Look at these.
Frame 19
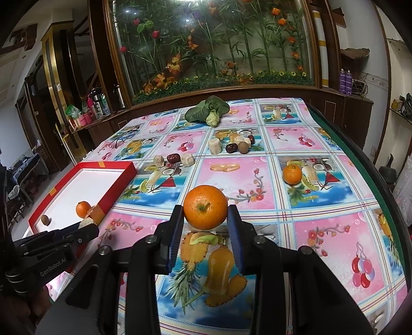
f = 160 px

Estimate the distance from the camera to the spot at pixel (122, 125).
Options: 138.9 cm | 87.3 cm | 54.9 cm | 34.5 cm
138.9 cm
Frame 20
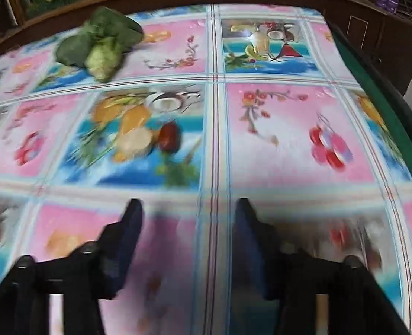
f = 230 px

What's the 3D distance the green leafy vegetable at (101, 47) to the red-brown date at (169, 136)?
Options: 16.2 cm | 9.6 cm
16.2 cm
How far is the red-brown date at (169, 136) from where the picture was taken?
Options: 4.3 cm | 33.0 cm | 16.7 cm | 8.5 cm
16.7 cm
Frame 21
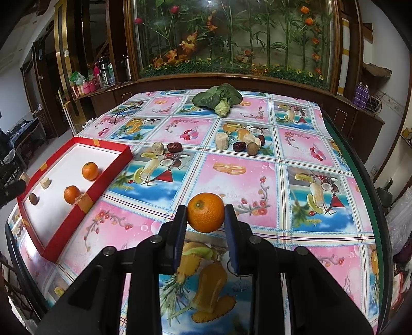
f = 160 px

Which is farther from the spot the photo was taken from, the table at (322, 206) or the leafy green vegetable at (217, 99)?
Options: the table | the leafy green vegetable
the leafy green vegetable
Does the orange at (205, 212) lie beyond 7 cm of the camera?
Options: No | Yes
Yes
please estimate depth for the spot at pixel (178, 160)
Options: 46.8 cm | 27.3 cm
27.3 cm
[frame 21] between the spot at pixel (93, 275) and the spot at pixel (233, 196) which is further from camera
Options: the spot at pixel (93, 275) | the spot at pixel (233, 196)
the spot at pixel (233, 196)
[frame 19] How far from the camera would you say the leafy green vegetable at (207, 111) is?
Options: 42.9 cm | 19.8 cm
42.9 cm
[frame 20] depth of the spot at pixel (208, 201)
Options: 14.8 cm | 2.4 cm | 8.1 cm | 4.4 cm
14.8 cm
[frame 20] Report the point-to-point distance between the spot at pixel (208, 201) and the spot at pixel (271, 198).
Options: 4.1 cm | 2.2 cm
4.1 cm
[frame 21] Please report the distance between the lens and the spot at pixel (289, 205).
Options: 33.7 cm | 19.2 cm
19.2 cm
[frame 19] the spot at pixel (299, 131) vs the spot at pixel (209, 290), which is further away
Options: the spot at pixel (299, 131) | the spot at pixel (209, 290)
the spot at pixel (299, 131)
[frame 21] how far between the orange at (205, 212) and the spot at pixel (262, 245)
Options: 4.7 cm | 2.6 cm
4.7 cm
